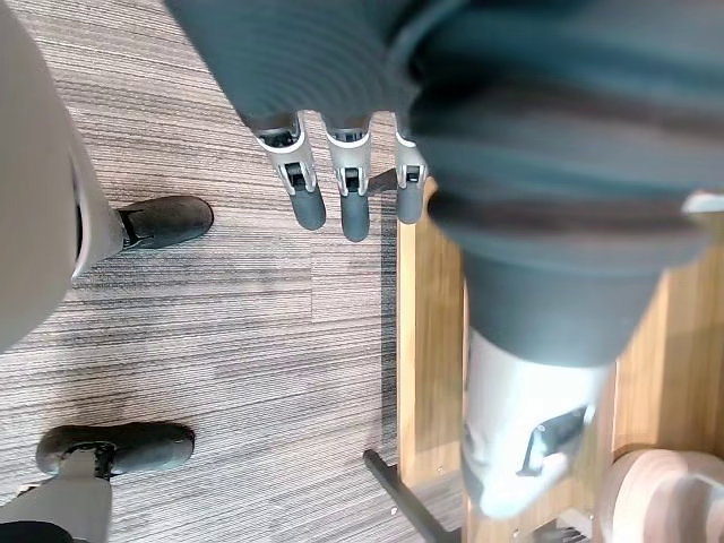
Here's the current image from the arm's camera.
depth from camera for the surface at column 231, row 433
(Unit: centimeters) 57 centimeters
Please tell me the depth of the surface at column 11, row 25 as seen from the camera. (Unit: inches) 5 inches
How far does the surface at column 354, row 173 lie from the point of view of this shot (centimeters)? 13 centimeters
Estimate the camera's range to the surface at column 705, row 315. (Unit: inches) 12 inches
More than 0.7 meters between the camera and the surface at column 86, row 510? no
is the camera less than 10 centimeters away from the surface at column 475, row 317 yes
